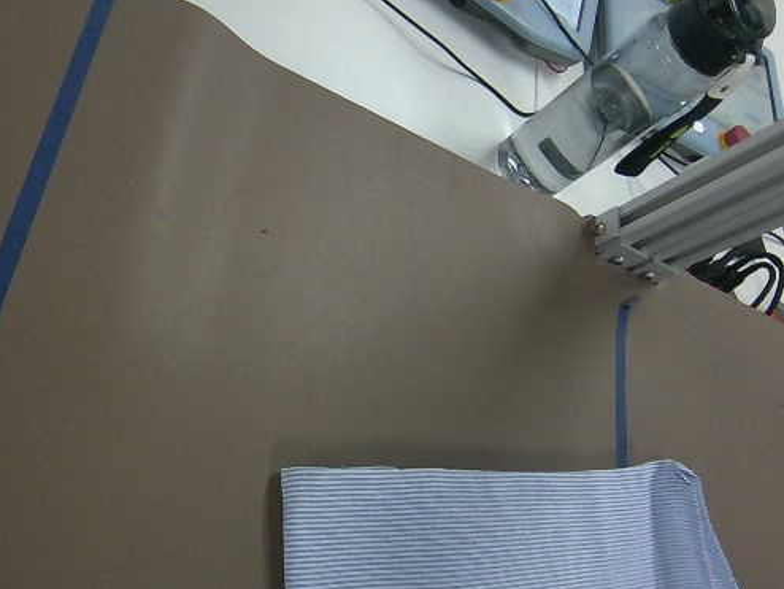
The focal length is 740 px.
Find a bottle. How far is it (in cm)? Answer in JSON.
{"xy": [718, 19], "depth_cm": 50.6}
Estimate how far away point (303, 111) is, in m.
0.456
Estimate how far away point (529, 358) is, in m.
0.480
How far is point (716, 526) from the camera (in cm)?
51.5
